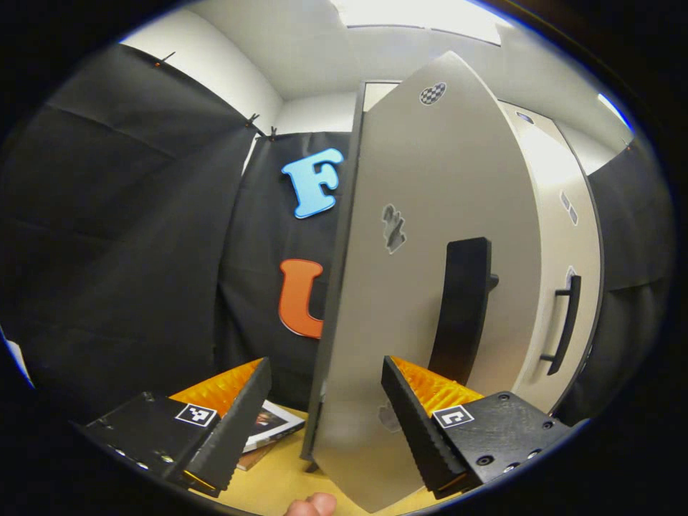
Q: How far away does pixel (234, 149) sit from the point where this was shot (cm)?
A: 77.8
Q: Which is closest to the camera between pixel (328, 206) and pixel (330, 110)?
A: pixel (328, 206)
Q: Is pixel (179, 154) farther from the camera than pixel (220, 170)? Yes or no?
A: no
Q: Which one is less deep in the scene, pixel (147, 305) or pixel (193, 309)?
A: pixel (147, 305)
Q: Find the real distance, not the image one, between pixel (147, 305) and pixel (330, 110). (Unit: cm)
A: 171.7
